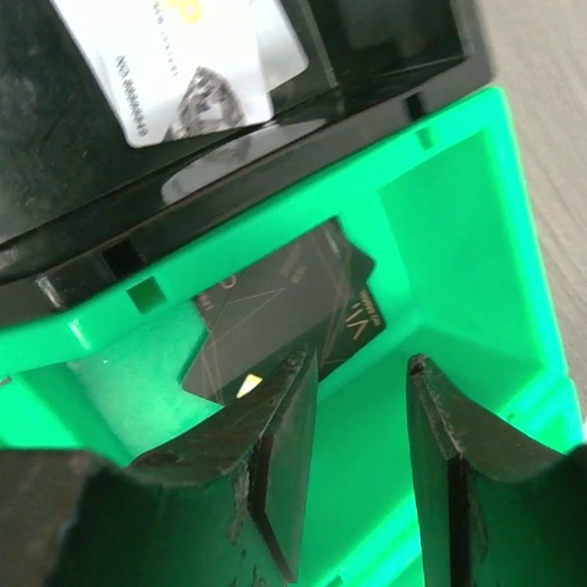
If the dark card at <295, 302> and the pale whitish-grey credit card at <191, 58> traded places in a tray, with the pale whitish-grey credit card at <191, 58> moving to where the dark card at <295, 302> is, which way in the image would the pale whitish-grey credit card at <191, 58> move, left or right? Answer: right
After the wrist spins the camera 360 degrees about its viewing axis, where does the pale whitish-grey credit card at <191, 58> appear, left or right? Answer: left
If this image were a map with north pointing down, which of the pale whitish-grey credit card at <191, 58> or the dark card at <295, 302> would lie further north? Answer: the dark card
